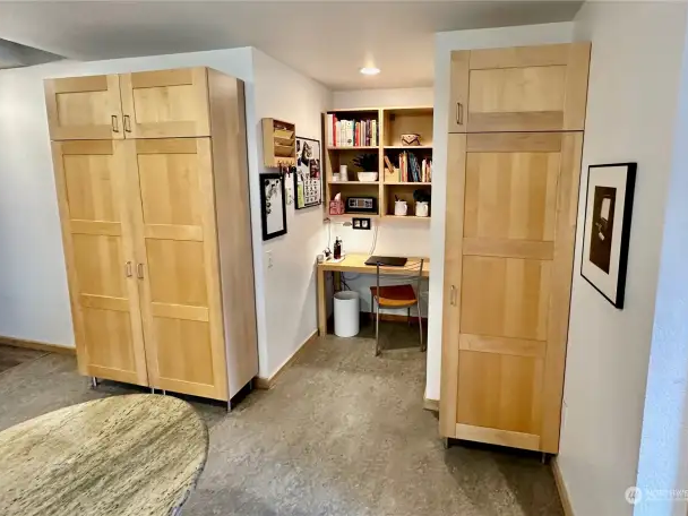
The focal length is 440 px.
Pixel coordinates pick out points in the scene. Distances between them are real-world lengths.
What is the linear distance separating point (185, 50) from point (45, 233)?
2021mm

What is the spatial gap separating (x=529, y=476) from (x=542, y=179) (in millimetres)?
1546

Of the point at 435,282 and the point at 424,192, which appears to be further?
the point at 424,192

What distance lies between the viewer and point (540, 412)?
7.53ft

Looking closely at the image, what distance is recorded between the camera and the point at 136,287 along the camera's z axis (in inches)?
114

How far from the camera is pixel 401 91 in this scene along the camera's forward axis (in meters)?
4.20

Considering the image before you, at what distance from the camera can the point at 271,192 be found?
3152mm

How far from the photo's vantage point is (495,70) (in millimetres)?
2065

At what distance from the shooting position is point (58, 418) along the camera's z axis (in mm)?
1595

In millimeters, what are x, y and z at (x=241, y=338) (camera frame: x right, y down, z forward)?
(-702, 554, 2992)

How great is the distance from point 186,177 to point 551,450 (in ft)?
8.45

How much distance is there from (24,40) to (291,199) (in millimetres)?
1950

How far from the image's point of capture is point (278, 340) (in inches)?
136

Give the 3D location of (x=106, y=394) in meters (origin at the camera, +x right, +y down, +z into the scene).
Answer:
(-1.73, 1.00, 3.20)

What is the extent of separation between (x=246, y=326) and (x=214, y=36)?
1853mm

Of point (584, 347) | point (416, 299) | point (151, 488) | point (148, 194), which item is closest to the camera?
point (151, 488)

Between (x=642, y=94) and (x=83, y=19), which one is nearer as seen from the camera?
(x=642, y=94)

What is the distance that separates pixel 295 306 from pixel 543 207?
224 centimetres

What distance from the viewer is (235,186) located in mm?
2847

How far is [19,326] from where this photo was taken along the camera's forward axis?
3996 mm

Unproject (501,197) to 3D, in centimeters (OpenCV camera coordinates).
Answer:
(79, -30, 216)

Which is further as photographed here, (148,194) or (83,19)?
(148,194)

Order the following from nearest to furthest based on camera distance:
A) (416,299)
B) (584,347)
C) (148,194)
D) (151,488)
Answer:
(151,488) < (584,347) < (148,194) < (416,299)
